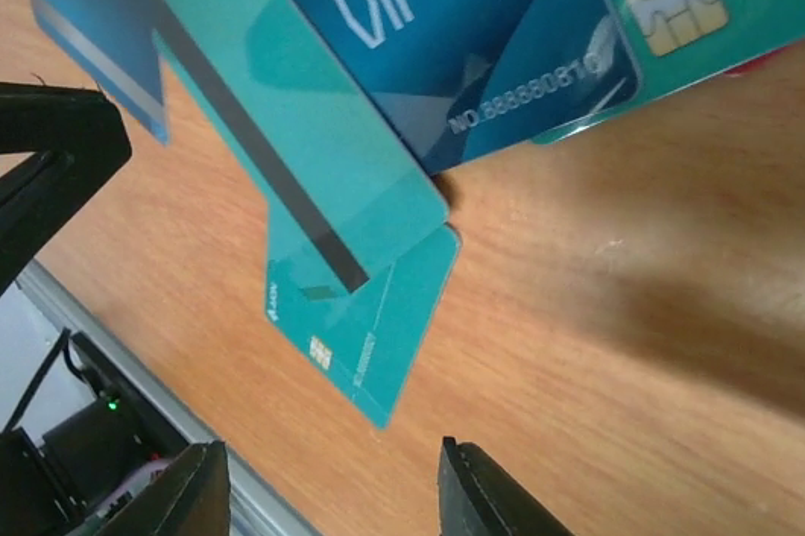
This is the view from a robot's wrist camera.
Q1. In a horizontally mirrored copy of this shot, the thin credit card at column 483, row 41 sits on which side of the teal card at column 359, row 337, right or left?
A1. Left

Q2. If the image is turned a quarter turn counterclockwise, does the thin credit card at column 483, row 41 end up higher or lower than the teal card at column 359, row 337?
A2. Higher

